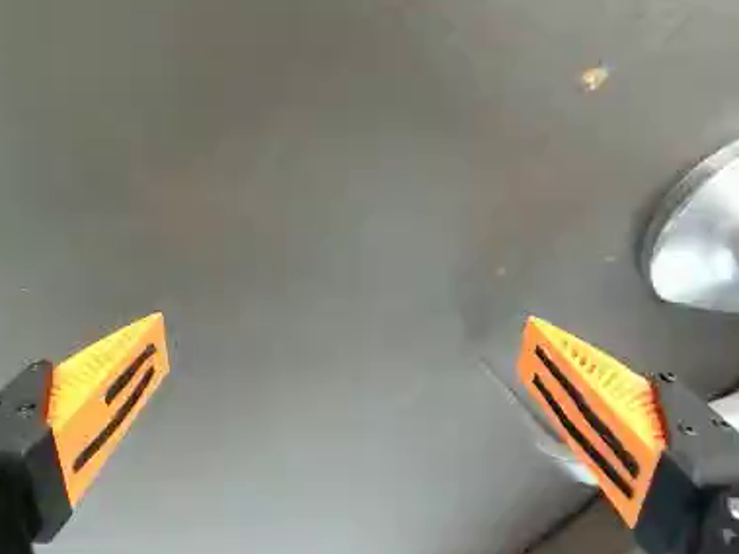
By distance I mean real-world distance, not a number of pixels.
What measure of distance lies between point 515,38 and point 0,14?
0.492ft

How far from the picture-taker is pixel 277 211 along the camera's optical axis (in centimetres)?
16.8

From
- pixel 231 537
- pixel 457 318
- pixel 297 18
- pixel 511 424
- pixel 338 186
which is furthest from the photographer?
pixel 231 537

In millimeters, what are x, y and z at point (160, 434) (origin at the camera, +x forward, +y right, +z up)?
(259, -114, -84)

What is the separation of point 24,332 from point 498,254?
0.684 feet

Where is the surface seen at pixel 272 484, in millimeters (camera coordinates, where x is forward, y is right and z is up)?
(301, -60, -126)

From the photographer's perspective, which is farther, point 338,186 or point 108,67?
point 338,186

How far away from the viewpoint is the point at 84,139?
14.5cm

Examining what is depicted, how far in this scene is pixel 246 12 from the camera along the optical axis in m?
0.123

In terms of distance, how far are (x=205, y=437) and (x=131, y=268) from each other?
0.122 m

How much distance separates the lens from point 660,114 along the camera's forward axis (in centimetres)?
15.1

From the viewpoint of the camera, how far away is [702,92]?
0.147 meters

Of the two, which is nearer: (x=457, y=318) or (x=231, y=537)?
(x=457, y=318)

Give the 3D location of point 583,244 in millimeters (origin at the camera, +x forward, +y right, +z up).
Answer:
(186, 82, 13)

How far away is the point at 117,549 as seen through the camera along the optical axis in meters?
0.350

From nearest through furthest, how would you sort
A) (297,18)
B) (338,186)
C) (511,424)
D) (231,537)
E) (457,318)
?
(297,18)
(338,186)
(457,318)
(511,424)
(231,537)

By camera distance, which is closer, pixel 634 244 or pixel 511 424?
pixel 634 244

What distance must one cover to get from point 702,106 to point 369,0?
11.1cm

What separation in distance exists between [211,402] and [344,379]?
0.070m

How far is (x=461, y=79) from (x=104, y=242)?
0.470ft

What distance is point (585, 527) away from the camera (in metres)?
0.334

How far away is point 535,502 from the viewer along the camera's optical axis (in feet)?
1.078

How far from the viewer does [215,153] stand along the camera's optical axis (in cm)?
15.1
